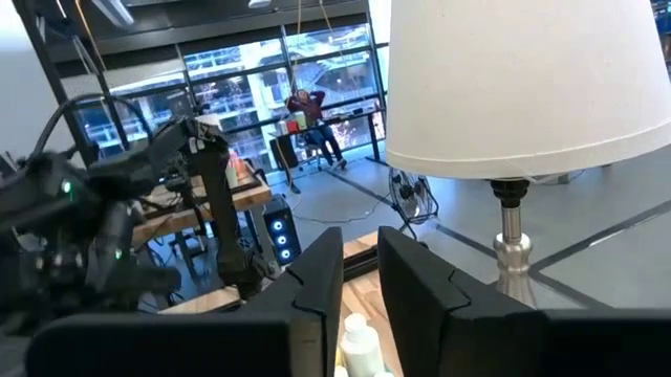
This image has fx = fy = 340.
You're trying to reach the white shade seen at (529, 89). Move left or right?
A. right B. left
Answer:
A
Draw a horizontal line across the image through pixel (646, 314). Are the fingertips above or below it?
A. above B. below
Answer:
A
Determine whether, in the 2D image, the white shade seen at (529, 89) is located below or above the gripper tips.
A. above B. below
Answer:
A
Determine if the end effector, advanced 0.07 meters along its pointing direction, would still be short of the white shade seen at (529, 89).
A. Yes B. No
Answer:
A
